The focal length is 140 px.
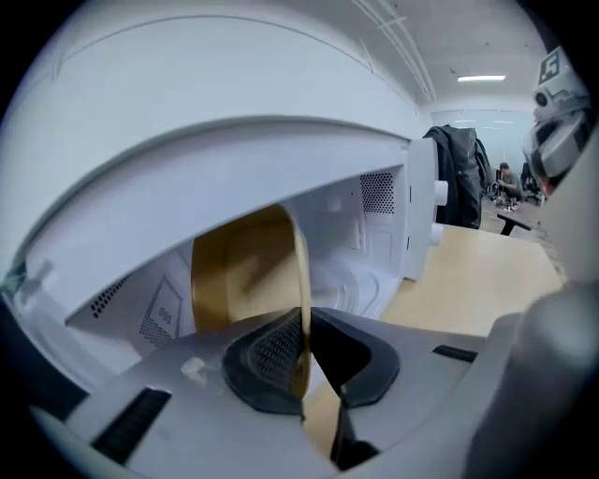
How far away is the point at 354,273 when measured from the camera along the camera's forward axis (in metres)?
0.221

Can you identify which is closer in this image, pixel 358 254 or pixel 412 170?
pixel 412 170

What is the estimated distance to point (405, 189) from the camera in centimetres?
15.0

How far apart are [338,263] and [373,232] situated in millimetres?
83

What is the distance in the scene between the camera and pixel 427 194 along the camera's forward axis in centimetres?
15.4

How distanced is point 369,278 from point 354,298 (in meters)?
0.051

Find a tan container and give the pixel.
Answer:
(243, 271)

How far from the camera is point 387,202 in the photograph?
0.172 meters

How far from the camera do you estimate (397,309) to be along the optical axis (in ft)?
0.571

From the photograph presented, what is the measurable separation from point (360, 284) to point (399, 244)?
0.273 feet

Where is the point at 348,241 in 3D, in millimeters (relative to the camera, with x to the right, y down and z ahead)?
(88, 6, 253)

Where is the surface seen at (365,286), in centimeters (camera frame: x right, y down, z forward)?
(9.6, 7.2, 19.5)

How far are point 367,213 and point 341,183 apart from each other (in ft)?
0.207

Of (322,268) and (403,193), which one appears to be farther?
(322,268)

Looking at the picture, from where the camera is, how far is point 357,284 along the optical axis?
0.651 feet

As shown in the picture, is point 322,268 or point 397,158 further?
point 322,268

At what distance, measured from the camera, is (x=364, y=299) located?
177 mm

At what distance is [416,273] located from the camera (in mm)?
202
